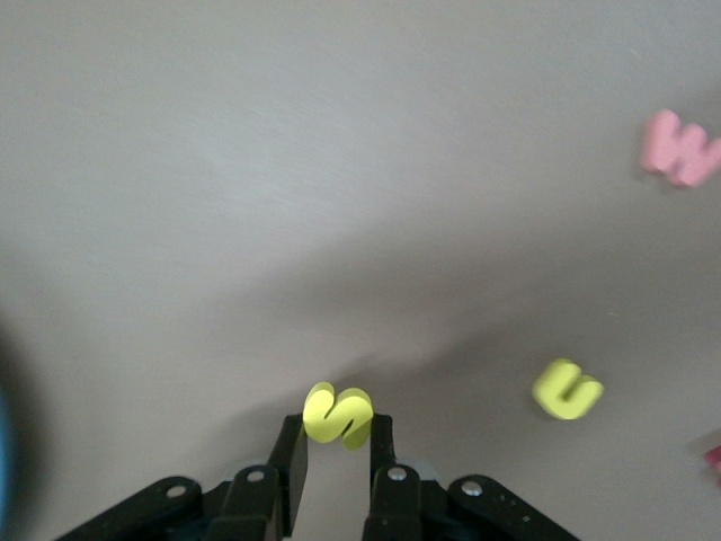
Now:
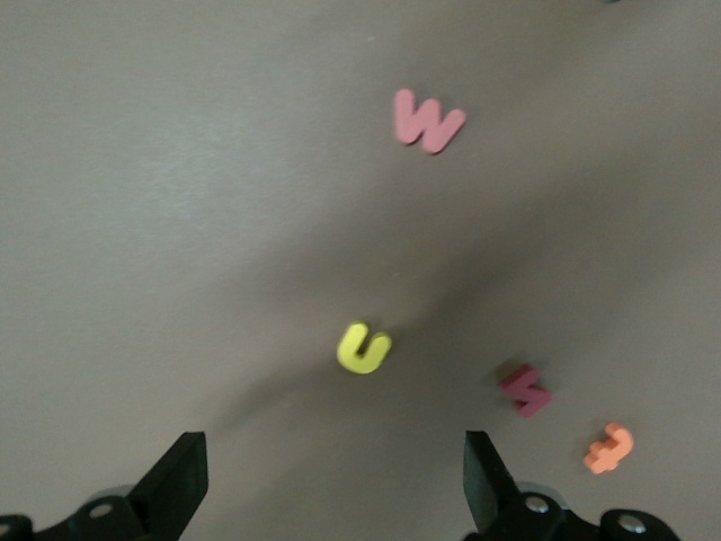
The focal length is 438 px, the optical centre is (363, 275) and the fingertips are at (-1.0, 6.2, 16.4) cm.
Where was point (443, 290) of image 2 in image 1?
[665, 338]
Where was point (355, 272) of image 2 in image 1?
[570, 305]
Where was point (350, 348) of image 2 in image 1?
[554, 389]
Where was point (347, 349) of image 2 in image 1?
[550, 390]
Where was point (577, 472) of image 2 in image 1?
out of view
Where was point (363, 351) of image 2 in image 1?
[567, 395]
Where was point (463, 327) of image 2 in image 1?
[680, 383]
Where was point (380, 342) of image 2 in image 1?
[588, 387]
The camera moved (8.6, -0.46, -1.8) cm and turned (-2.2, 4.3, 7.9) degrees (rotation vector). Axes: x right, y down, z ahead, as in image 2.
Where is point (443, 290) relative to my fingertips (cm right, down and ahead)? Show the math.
Same point in image 1: (665, 338)
Lens distortion: small
Corrected for the turn = (665, 338) rotated by (2.2, -4.3, -7.9) degrees = (622, 281)
Disparity in x = 622 - 443 = 179 px
Pixels from centre = 622 - 363 = 259 px
Depth = (focal length * move right - pixels from centre * move ahead) / disparity = (438 * 8.6 - 259 * (-1.8)) / 179 = (3766.8 - (-466.2)) / 179 = 4233 / 179 = 23.6 cm
Right of the camera = (x - centre x) * depth / focal length = (443 - 363) * 23.6 / 438 = 4.3 cm
Down from the camera = (y - centre y) * depth / focal length = (290 - 275) * 23.6 / 438 = 0.8 cm
From the fingertips = (right, down, depth) - fingertips = (4.3, 0.8, 23.6) - (-1.0, 6.2, 16.4) = (5.3, -5.4, 7.2) cm
Between the fingers? no
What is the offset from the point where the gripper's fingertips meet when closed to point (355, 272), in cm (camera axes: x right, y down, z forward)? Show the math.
Same point in image 1: (570, 305)
Lens distortion: small
Corrected for the turn = (570, 305) rotated by (2.2, -4.3, -7.9) degrees = (532, 262)
Disparity in x = 532 - 355 = 177 px
Pixels from centre = 532 - 363 = 169 px
Depth = (focal length * move right - pixels from centre * move ahead) / disparity = (438 * 8.6 - 169 * (-1.8)) / 177 = (3766.8 - (-304.2)) / 177 = 4071 / 177 = 23.0 cm
Right of the camera = (x - centre x) * depth / focal length = (355 - 363) * 23.0 / 438 = -0.4 cm
Down from the camera = (y - centre y) * depth / focal length = (272 - 275) * 23.0 / 438 = -0.2 cm
From the fingertips = (right, down, depth) - fingertips = (-0.4, -0.2, 23.0) - (-1.0, 6.2, 16.4) = (0.6, -6.4, 6.6) cm
Between the fingers? no
